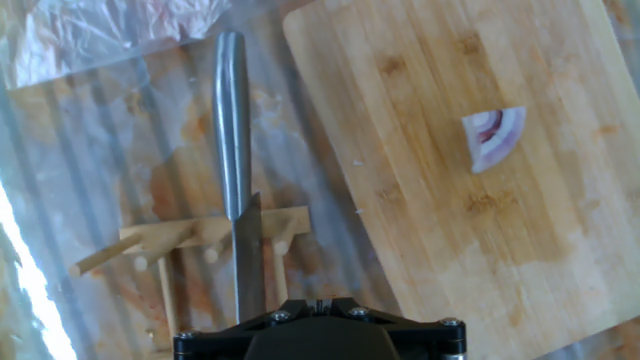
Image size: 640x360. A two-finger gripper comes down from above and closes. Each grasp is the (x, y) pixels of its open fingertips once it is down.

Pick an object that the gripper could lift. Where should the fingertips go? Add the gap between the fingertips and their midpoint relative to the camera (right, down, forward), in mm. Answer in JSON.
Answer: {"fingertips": [[494, 96], [495, 183]], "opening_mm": 68, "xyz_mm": [133, -36, 353]}

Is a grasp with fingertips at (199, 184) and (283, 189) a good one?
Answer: Yes

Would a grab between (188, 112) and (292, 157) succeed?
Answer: Yes

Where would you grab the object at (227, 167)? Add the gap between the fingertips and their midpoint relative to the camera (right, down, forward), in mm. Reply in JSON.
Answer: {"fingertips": [[213, 187], [271, 186]], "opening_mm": 40, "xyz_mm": [-57, 0, 315]}

